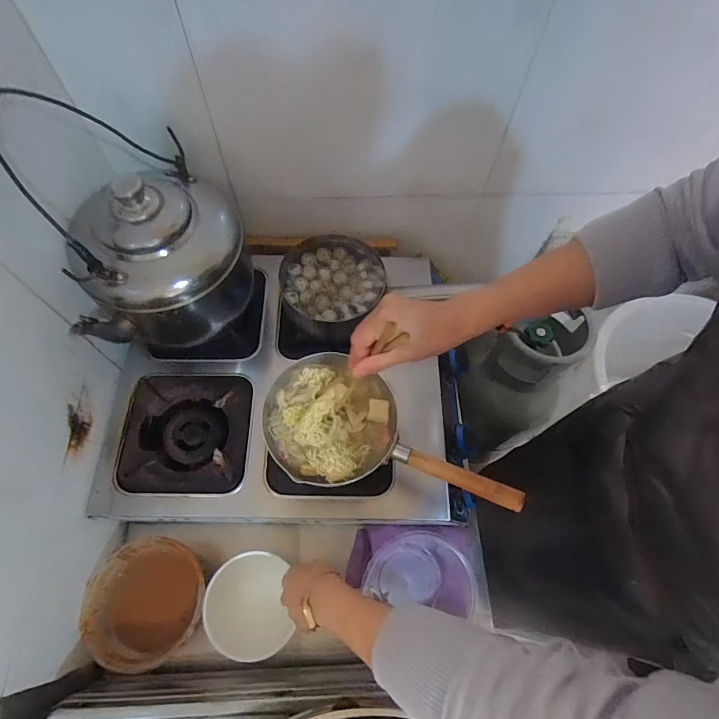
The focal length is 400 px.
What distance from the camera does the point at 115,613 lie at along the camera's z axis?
0.54 m

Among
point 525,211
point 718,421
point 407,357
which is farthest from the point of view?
point 525,211

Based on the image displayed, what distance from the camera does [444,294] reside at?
615 mm

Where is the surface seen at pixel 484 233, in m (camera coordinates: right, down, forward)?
(0.245, -0.245, 0.819)

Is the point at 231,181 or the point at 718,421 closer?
the point at 718,421

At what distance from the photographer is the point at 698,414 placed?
249 millimetres

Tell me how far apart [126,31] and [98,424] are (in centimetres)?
50.7

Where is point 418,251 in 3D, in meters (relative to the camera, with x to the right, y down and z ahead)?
(0.118, -0.217, 0.839)

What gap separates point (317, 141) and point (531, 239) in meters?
0.47

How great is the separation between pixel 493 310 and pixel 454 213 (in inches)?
17.36

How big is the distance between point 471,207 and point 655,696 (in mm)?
733

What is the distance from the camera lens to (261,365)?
65.7cm

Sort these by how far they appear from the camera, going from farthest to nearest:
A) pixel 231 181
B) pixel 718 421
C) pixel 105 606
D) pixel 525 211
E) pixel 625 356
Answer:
pixel 625 356
pixel 525 211
pixel 231 181
pixel 105 606
pixel 718 421

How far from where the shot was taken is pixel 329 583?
16.58 inches

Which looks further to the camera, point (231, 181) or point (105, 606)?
point (231, 181)

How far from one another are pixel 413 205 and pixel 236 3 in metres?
0.38

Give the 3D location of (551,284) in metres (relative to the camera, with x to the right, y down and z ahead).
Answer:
(0.182, -0.070, 0.393)

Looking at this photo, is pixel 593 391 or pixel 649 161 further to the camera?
pixel 593 391

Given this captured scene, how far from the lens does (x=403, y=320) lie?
0.39 metres

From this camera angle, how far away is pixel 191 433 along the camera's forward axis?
0.61 meters

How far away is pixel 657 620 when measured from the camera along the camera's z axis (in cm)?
34.6

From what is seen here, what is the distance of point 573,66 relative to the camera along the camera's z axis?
599 mm

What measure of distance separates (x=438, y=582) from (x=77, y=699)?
1.584 ft
